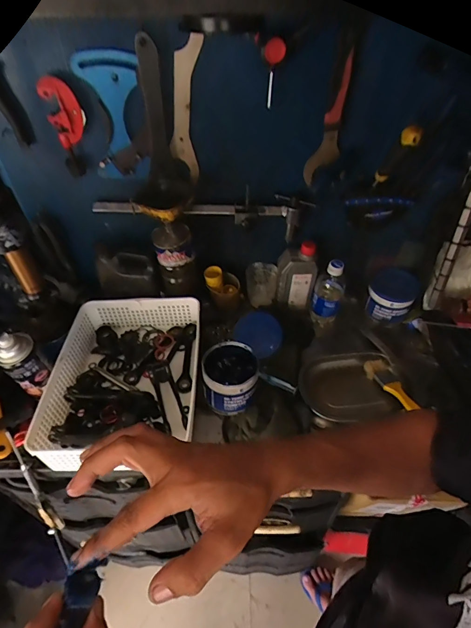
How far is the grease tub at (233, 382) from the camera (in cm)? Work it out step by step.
Edge pixels: (230, 340), (230, 416)
Real size ≈ 13.8 cm
Size in the image = 416 - 340 = 76 px
Focal length ≈ 370 px
Distance = focal length · real size / size in the image = 370 · 13.8 / 76 = 67.2 cm
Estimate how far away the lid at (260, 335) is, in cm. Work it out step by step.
Edge pixels: (240, 317), (279, 349)
Real size ≈ 10.8 cm
Size in the image = √((279 - 240)² + (349 - 317)²) = 50 px
Distance = focal length · real size / size in the image = 370 · 10.8 / 50 = 79.9 cm
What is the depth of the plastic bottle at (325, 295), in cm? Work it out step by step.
Edge pixels: (337, 259), (318, 329)
Real size ≈ 15.5 cm
Size in the image = √((337 - 318)² + (329 - 259)²) = 73 px
Distance = focal length · real size / size in the image = 370 · 15.5 / 73 = 78.6 cm
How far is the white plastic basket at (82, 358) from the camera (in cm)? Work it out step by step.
Edge pixels: (30, 422), (193, 422)
Real size ≈ 29.8 cm
Size in the image = 193 - 30 = 163 px
Distance = focal length · real size / size in the image = 370 · 29.8 / 163 = 67.6 cm
